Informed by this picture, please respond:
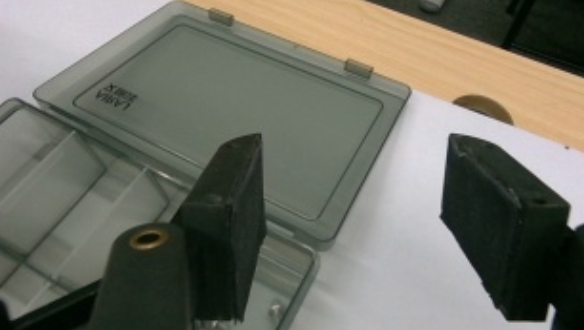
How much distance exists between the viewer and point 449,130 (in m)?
0.268

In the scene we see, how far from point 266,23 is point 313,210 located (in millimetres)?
204

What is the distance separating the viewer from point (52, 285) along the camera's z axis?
18.9cm

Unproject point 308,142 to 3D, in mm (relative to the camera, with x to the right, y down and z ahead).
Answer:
(11, -15, 261)

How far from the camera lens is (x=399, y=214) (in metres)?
0.242

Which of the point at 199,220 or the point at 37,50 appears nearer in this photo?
the point at 199,220

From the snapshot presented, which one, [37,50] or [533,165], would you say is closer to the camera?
[533,165]

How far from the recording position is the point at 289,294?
0.726ft

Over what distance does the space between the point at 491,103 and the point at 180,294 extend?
31.1 cm

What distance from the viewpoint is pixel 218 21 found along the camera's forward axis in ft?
1.048

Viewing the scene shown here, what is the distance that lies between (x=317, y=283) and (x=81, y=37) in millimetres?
260

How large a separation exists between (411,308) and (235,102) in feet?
0.547

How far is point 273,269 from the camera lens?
0.228 m

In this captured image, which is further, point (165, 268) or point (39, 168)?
point (39, 168)

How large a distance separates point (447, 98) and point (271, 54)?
0.458 ft

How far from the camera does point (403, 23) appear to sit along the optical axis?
0.357 metres

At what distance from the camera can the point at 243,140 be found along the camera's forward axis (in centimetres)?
9.7

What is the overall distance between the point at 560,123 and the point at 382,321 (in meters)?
0.211

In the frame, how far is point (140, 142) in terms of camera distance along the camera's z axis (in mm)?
254

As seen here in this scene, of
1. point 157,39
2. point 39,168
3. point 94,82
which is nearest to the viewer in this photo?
point 39,168

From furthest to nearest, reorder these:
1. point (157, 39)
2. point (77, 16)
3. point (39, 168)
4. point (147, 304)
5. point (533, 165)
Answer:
1. point (77, 16)
2. point (157, 39)
3. point (533, 165)
4. point (39, 168)
5. point (147, 304)

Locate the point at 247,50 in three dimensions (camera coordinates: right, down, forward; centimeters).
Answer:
(-3.3, -8.5, 30.4)

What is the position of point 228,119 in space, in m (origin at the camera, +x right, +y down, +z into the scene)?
(-0.041, -0.030, 0.273)
